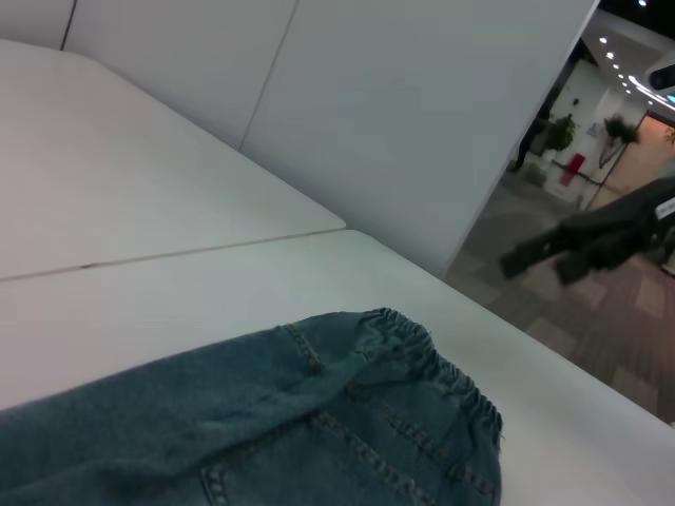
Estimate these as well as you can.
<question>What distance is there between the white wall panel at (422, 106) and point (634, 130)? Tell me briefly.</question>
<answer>Estimated: 195.2 inches.</answer>
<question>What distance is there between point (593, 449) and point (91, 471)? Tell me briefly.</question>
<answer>Estimated: 18.6 inches.</answer>
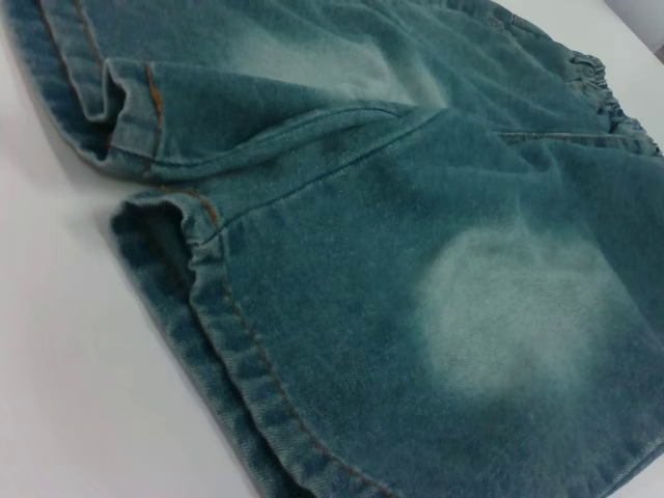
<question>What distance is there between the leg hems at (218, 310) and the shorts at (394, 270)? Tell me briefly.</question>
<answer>Estimated: 3.6 inches.</answer>
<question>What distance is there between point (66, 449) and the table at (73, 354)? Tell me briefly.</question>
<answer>Estimated: 1.2 inches.</answer>
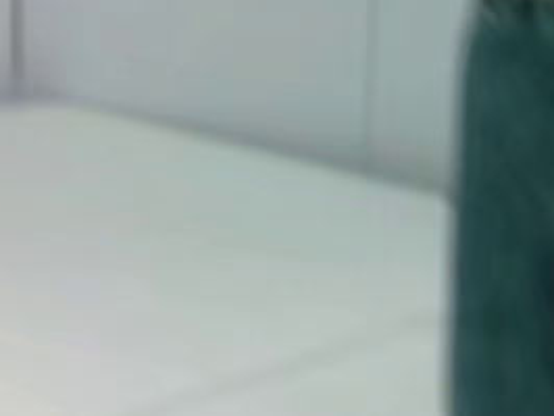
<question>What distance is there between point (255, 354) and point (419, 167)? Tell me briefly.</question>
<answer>Estimated: 14.9 inches.</answer>
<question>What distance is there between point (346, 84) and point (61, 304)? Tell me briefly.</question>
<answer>Estimated: 15.2 inches.</answer>
